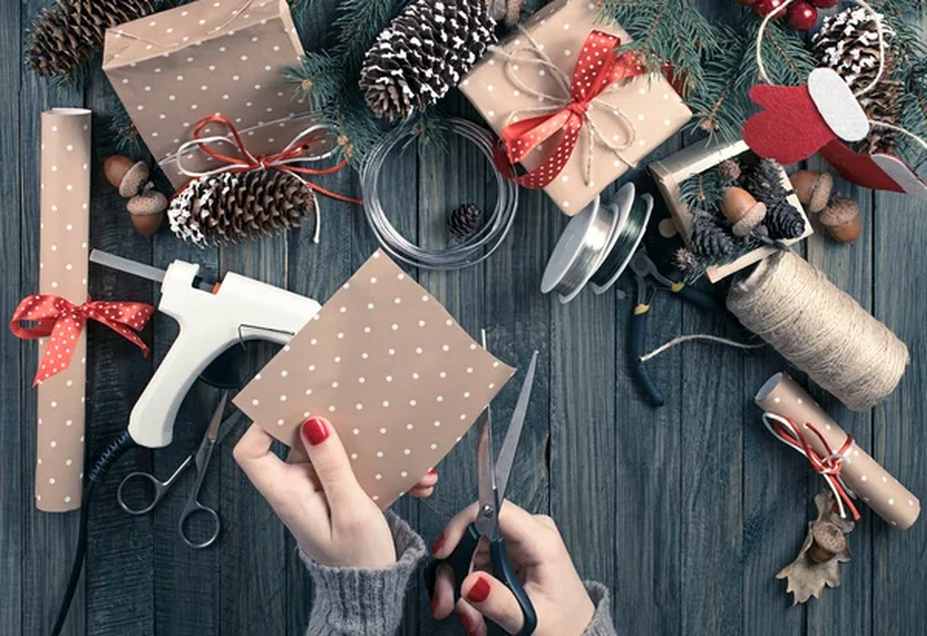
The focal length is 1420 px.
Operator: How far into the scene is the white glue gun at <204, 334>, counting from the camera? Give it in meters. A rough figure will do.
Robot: I'd estimate 1.01 m.
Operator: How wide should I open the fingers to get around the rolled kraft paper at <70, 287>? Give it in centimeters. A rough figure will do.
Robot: 3 cm or so.
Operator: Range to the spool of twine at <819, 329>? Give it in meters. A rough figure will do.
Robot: 1.02 m or so.
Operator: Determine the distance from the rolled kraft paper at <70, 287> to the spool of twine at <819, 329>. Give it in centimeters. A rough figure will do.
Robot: Looks like 54 cm.
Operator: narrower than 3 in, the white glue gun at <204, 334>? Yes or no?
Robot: No
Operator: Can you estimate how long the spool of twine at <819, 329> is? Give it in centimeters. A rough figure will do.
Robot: My estimate is 13 cm.
